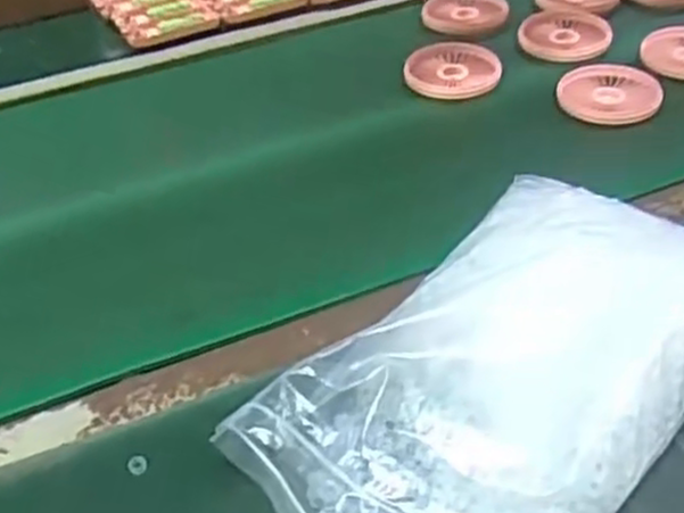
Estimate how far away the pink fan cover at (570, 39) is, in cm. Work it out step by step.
Opposite edges: (516, 36), (613, 36)
Real size ≈ 9.5 cm
Size in pixels = 613 - 516 = 97 px
Focal length ≈ 840 px
Distance = focal length * real size / size in pixels = 840 * 9.5 / 97 = 82.3 cm
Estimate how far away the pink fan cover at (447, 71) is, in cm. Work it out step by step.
Opposite edges: (402, 71), (502, 71)
Real size ≈ 9.3 cm
Size in pixels = 502 - 402 = 100 px
Distance = focal length * real size / size in pixels = 840 * 9.3 / 100 = 78.1 cm
